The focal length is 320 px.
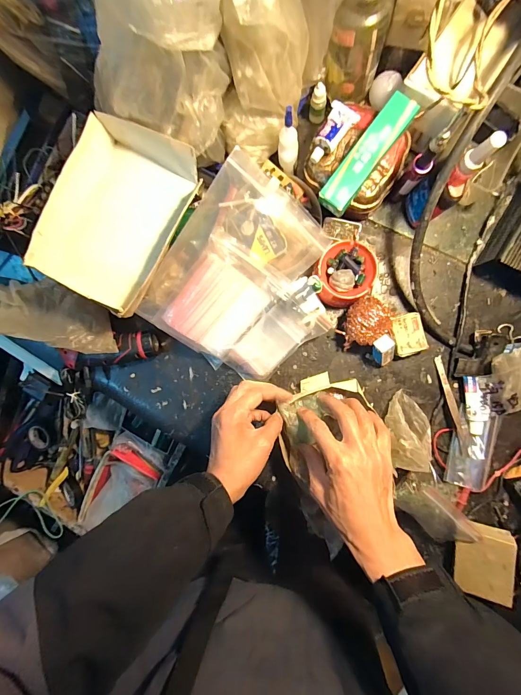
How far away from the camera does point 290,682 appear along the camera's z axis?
1.038 feet

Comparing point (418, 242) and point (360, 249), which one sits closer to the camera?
point (418, 242)

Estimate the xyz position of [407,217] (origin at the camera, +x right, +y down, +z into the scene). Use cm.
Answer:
(20.5, -18.1, 44.8)

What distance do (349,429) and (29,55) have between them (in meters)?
0.59

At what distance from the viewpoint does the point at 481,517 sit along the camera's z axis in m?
0.47

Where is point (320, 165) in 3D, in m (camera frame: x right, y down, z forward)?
(0.077, -0.234, 0.414)

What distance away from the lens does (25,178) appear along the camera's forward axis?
448 mm

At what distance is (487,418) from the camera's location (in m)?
0.44

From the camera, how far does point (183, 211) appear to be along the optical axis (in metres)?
0.39

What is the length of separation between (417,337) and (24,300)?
1.741ft

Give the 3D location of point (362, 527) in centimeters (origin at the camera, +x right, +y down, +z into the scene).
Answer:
(10.5, 18.6, 33.4)

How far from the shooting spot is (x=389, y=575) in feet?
1.01

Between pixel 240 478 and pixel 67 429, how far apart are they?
500mm

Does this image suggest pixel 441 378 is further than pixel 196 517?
Yes

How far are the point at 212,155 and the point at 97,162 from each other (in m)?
0.14

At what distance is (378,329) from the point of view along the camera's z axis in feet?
1.38

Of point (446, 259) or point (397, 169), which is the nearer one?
point (397, 169)

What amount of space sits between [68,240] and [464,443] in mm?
581

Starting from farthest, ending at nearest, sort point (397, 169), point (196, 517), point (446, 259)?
point (446, 259)
point (397, 169)
point (196, 517)

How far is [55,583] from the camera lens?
28.3 cm

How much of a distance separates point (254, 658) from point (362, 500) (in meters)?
0.20

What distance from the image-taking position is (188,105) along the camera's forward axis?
0.34m

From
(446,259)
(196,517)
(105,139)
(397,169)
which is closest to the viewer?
(196,517)
